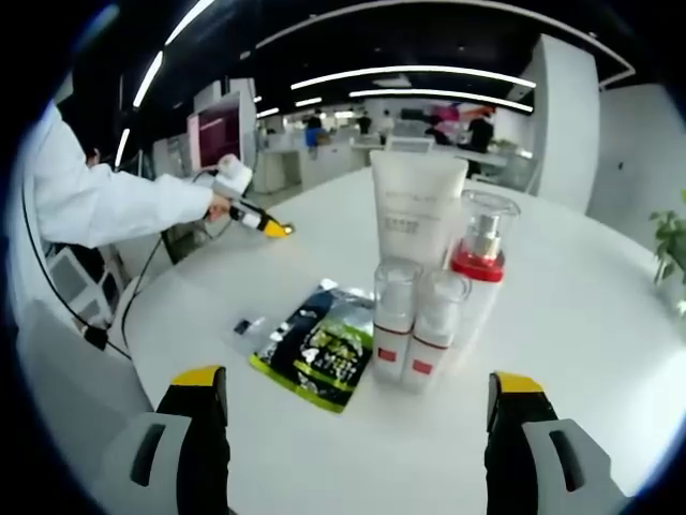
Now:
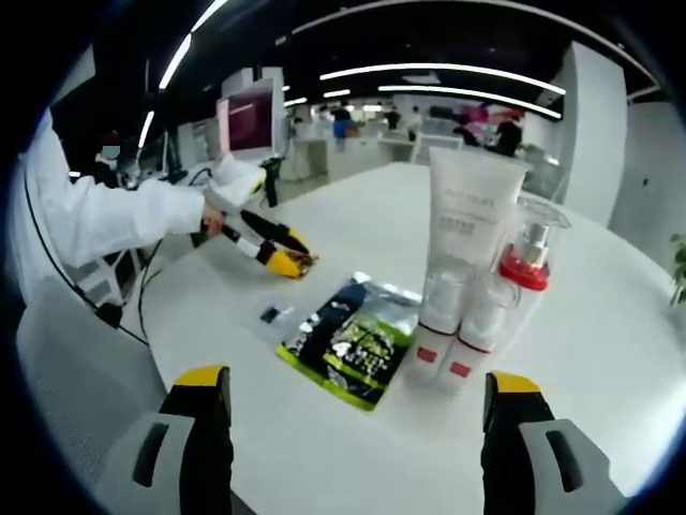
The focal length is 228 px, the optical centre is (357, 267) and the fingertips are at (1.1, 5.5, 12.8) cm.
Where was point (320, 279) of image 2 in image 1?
[290, 288]
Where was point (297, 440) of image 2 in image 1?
[274, 445]
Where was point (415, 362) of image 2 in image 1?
[378, 362]
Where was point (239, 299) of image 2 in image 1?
[214, 312]
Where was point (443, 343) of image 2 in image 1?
[401, 342]
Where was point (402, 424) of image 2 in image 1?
[372, 424]
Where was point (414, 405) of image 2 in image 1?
[382, 405]
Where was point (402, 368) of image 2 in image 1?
[369, 370]
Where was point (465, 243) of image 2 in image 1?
[410, 241]
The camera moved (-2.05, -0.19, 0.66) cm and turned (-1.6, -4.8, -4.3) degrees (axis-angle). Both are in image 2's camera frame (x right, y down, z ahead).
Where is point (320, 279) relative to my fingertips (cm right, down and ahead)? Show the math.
In image 1: (290, 288)
Lens distortion: too large to triangulate
Estimated depth ≈ 31.6 cm
Right of the camera = (x - centre x) × depth / focal length = (320 - 357) × 31.6 / 228 = -5.1 cm
Down from the camera = (y - centre y) × depth / focal length = (279 - 267) × 31.6 / 228 = 1.7 cm
From the fingertips = (right, down, depth) - fingertips = (-5.1, 1.7, 31.6) - (1.1, 5.5, 12.8) = (-6.2, -3.8, 18.8) cm
Between the fingers? no
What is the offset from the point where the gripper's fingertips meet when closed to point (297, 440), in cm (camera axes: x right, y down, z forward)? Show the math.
In image 1: (274, 445)
Lens distortion: too large to triangulate
Estimated depth ≈ 14.4 cm
Right of the camera ≈ -5.0 cm
Down from the camera ≈ 14.3 cm
From the fingertips = (right, down, depth) - fingertips = (-5.0, 14.3, 14.4) - (1.1, 5.5, 12.8) = (-6.1, 8.8, 1.6) cm
Between the fingers? no
